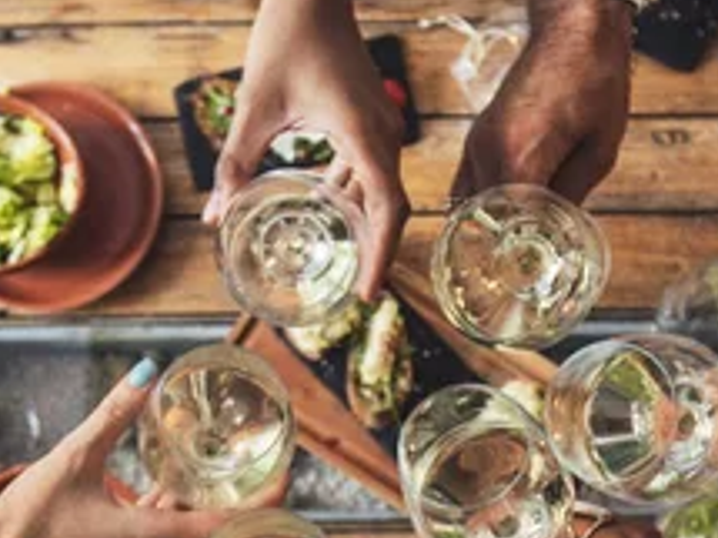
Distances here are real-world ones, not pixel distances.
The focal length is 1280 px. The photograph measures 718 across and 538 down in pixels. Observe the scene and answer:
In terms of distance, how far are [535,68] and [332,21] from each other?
1.04 ft

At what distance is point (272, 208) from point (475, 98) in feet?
2.26

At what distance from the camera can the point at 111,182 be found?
2309 millimetres

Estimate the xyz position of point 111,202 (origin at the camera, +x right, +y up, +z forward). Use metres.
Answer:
(-0.45, 0.12, 2.30)

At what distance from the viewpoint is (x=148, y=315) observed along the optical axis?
90.1 inches

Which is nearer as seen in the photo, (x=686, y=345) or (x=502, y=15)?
(x=686, y=345)

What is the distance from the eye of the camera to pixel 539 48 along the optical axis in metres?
2.00

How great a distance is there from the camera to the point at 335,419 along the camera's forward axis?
7.12 ft

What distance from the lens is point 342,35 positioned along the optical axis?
1923mm

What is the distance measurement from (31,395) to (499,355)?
0.83 metres

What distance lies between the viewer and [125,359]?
88.8 inches

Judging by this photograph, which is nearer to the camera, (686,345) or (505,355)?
(686,345)

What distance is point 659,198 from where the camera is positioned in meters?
2.39

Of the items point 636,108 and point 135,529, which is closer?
point 135,529

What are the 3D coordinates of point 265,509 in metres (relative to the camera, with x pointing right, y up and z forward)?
(-0.13, -0.33, 1.75)

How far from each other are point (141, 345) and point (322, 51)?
670mm

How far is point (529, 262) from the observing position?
1.88m

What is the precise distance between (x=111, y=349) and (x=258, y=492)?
1.73 feet

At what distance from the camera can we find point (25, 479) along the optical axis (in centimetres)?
180

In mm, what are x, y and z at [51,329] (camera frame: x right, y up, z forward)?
(-551, -107, 2257)

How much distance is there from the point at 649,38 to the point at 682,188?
282mm
